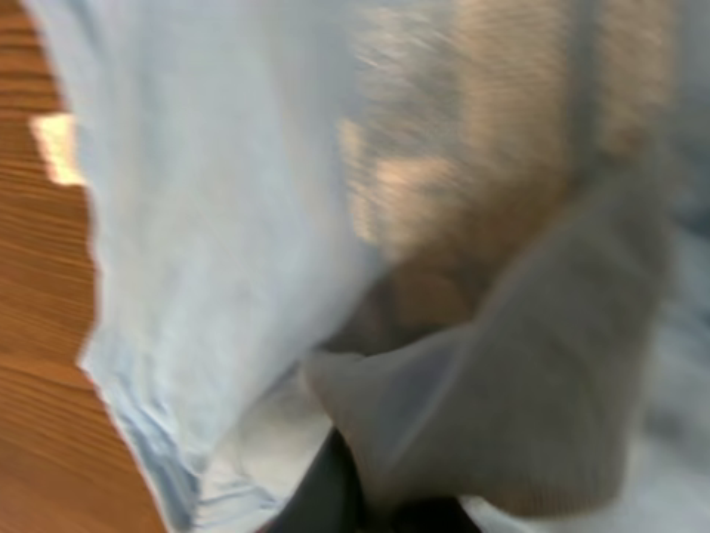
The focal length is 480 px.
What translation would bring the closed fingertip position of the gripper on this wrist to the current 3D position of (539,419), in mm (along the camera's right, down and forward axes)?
(46, 8, 32)

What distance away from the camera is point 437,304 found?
143 millimetres

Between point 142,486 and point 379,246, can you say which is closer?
point 379,246

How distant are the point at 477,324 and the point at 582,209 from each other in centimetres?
4.3

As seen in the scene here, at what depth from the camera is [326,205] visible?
0.149m

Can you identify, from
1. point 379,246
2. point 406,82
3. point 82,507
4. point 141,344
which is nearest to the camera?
point 406,82

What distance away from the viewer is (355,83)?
0.131 meters

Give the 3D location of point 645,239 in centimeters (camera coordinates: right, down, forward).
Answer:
(6.9, -0.6, 11.0)

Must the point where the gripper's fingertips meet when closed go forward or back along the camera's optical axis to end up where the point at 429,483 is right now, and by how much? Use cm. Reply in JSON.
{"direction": "back", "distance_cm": 3.1}

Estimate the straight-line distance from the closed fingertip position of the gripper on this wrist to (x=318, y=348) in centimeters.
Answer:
7.8

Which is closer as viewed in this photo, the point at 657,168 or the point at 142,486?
the point at 657,168

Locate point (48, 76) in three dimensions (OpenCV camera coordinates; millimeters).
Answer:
(-115, -71, 185)

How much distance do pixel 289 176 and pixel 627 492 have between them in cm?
13.8

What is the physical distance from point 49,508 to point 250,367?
0.255 m

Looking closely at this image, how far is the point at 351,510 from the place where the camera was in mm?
63

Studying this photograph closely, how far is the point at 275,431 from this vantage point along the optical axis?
19.5 cm

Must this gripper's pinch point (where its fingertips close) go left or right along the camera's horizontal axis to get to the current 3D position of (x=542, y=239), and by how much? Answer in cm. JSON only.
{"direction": "right", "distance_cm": 4.4}

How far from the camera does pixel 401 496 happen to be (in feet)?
0.213

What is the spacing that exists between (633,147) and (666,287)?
35 mm

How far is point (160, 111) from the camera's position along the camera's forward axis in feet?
0.543

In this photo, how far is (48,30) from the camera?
0.176 metres

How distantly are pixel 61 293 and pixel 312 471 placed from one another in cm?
21.3

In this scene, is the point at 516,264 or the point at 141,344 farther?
the point at 141,344

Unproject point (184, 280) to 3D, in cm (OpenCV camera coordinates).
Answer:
(-6.6, 0.6, 19.1)

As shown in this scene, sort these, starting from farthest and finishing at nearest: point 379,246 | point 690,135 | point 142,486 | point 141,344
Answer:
point 142,486 > point 141,344 > point 379,246 > point 690,135

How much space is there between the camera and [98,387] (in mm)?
244

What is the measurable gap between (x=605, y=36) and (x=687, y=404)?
0.308 feet
